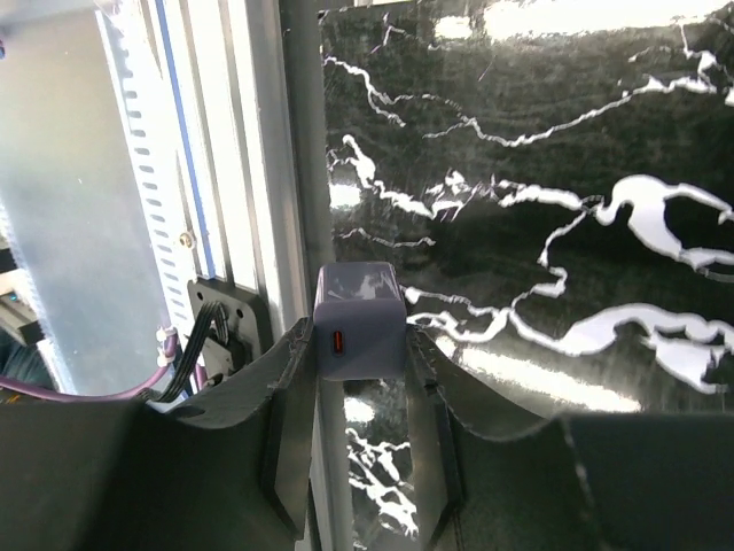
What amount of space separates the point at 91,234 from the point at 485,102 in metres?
0.36

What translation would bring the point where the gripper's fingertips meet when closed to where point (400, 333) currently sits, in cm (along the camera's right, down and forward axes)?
(1.2, -0.3, -1.0)

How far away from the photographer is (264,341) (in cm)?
26.9

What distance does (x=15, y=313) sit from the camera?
626 mm

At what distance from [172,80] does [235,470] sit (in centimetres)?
23.8

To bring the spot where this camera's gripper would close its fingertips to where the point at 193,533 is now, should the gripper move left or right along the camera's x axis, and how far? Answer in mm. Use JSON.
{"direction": "left", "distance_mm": 17}

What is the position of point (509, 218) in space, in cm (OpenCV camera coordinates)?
(4.9, -2.1, 15.4)

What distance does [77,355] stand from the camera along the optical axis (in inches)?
21.39

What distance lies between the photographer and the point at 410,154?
16.8cm

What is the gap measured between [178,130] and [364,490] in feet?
0.78

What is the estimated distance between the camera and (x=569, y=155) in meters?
0.14

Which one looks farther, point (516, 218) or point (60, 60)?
point (60, 60)

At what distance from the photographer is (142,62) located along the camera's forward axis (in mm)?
244

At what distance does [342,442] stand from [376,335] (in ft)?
0.54

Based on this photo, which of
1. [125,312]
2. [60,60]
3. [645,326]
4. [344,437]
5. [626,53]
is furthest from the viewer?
[125,312]

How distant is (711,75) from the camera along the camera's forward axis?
0.11 meters

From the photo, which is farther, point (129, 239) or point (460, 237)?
point (129, 239)

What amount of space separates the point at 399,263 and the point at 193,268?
16.3 centimetres

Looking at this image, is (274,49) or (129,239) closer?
(274,49)

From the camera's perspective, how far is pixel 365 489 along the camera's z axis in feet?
0.89

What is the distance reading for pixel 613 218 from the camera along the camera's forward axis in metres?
0.13

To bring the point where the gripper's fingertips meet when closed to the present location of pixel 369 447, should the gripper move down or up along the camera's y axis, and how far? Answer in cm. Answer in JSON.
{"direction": "down", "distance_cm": 7.6}

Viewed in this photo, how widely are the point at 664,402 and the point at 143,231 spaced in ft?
1.05

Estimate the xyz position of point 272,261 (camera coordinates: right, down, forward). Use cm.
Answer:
(-5.2, -1.0, 24.2)

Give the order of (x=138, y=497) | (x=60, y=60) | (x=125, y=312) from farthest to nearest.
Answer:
1. (x=125, y=312)
2. (x=60, y=60)
3. (x=138, y=497)

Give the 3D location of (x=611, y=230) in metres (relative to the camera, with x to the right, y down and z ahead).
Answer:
(0.074, -0.015, 0.136)

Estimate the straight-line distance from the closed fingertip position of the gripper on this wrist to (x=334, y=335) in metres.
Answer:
0.01
